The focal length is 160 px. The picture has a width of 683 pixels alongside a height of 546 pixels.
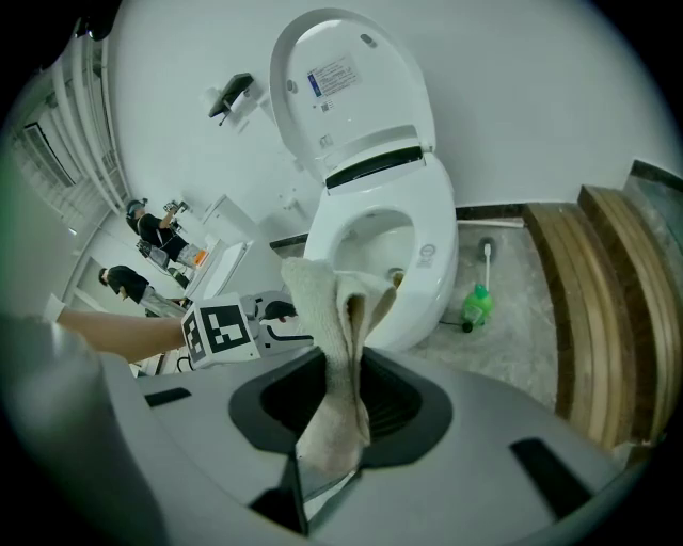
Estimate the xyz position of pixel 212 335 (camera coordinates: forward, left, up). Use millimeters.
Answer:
(136, 137, -68)

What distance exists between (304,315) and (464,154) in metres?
0.805

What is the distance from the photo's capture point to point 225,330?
15.2 cm

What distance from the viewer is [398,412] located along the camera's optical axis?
2.45 inches

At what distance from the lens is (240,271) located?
34.68 inches

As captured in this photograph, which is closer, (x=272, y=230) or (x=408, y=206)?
(x=408, y=206)

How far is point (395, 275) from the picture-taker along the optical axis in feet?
1.953

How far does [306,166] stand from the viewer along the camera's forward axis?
1.574 ft

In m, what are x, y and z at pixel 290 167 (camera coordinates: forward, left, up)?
(0.786, 0.289, 0.573)

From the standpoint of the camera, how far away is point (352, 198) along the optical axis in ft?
1.465

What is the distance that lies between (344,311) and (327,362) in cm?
3.5

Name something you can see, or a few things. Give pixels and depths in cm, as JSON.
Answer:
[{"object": "cloth", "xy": [333, 353], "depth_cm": 9.4}]

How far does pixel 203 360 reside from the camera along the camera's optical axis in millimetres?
119

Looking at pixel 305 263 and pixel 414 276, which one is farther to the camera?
pixel 414 276

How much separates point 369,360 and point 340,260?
0.434 metres

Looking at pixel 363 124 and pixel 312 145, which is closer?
pixel 363 124

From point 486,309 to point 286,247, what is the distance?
1.536m

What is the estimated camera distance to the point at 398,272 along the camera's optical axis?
590 millimetres
